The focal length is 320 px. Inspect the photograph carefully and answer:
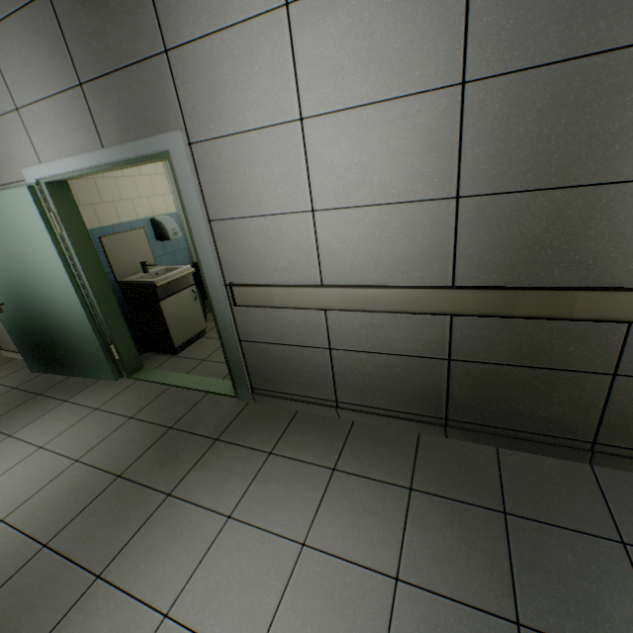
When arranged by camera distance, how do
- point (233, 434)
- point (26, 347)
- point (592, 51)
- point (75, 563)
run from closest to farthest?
point (592, 51) → point (75, 563) → point (233, 434) → point (26, 347)

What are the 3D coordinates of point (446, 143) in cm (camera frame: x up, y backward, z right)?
(84, -155, 64)

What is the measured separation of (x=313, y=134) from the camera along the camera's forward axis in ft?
5.78

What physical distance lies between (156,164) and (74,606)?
4.42m

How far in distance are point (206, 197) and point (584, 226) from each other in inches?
85.8

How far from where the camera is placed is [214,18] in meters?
1.71

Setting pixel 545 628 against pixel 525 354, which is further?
pixel 525 354

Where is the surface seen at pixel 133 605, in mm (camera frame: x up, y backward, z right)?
(-1433, -1567, -909)

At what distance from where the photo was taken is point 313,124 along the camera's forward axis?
1739 millimetres

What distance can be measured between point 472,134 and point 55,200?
336 cm

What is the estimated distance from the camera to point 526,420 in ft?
6.54

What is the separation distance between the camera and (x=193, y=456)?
2.41 metres

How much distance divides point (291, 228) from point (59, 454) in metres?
2.65

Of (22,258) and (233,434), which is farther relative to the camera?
(22,258)

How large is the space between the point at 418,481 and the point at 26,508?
265 centimetres

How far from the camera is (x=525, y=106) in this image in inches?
54.4

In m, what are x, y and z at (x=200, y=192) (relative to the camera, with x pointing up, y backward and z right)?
(0.86, -2.20, -0.81)

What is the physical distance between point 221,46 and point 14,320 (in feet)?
12.4

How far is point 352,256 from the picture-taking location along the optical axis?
77.7 inches

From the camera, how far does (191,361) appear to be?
3.77m

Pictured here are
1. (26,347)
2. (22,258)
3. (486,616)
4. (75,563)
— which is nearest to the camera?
(486,616)

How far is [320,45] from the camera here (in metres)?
1.57

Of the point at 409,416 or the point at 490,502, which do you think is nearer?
the point at 490,502
